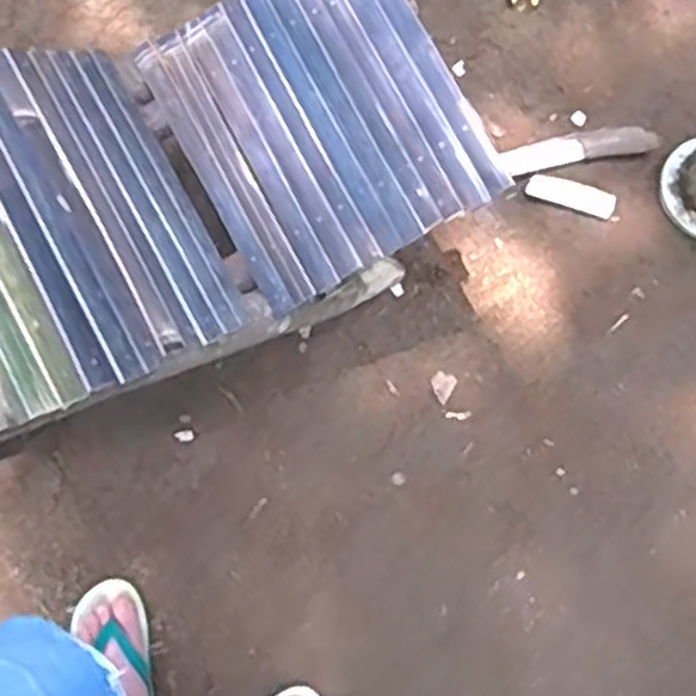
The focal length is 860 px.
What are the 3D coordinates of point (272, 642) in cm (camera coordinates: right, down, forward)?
(-11.1, 43.6, 133.4)

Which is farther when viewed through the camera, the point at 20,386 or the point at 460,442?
the point at 460,442

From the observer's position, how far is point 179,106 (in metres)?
1.112

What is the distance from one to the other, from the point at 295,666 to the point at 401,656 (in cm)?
16.0

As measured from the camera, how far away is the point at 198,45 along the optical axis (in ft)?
3.616

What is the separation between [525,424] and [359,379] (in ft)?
0.917

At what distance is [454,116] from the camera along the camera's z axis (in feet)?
3.350

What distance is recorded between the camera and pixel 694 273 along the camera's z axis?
147.2 centimetres

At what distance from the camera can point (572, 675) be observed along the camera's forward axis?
53.12 inches

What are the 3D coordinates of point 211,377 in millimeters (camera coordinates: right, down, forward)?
(-214, 44, 1377)

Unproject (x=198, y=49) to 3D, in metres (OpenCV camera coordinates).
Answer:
(-0.196, -0.393, 1.103)

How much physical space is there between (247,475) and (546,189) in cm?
68.6

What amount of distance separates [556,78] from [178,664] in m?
1.139

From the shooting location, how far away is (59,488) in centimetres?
133.7

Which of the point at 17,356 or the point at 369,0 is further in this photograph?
the point at 369,0

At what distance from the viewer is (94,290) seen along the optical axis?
0.899 m

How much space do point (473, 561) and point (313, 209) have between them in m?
0.634

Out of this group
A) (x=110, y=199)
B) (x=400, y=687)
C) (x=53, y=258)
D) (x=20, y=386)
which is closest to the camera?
(x=20, y=386)

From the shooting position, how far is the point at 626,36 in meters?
1.505

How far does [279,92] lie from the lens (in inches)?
42.31

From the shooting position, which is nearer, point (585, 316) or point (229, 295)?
point (229, 295)

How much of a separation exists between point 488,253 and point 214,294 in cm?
57.4

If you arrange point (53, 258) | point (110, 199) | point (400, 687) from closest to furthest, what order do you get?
point (53, 258) → point (110, 199) → point (400, 687)
